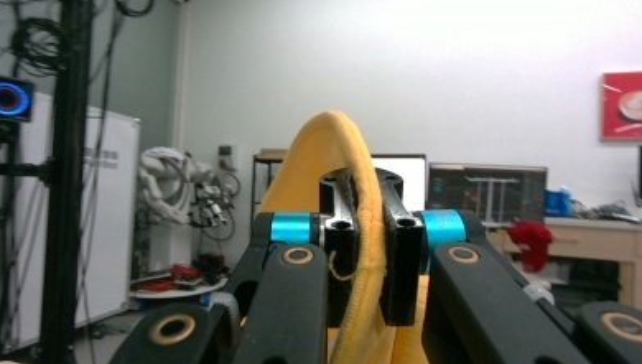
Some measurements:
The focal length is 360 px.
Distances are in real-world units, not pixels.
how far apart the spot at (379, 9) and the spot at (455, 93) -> 1.03 m
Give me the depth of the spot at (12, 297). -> 1.75 m
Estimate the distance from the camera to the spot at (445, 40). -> 2.98 m
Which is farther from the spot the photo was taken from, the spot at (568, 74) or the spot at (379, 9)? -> the spot at (379, 9)
